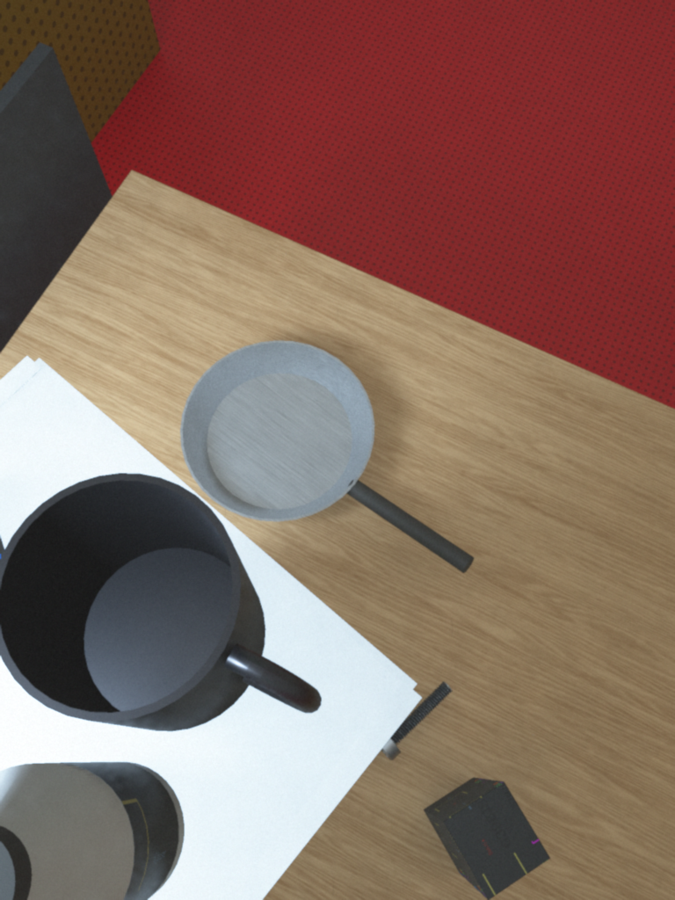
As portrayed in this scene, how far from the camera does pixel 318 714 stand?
39.9 centimetres

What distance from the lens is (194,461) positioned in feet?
3.43

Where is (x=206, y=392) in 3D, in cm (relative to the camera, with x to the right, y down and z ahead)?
(-16.6, -7.3, 108.2)

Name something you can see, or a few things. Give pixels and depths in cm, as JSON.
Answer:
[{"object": "bolt", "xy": [415, 720], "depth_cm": 95.3}, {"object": "box", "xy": [486, 835], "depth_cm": 75.9}]

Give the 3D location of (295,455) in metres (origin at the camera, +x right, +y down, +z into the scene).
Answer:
(-0.053, 0.007, 1.079)

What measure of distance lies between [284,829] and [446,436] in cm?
75.2

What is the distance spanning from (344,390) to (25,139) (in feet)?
1.74

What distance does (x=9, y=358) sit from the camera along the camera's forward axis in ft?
3.71

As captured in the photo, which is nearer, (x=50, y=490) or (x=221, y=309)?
(x=50, y=490)

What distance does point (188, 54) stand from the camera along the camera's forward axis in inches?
84.91

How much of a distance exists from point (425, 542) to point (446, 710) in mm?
194

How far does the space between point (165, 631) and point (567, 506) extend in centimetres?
74.9

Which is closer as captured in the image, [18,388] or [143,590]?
[143,590]

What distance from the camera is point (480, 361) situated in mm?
1128

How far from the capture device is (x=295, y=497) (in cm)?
106.0

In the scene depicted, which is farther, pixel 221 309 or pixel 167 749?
pixel 221 309

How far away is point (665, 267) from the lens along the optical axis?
1944 millimetres

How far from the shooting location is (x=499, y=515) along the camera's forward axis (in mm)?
1056
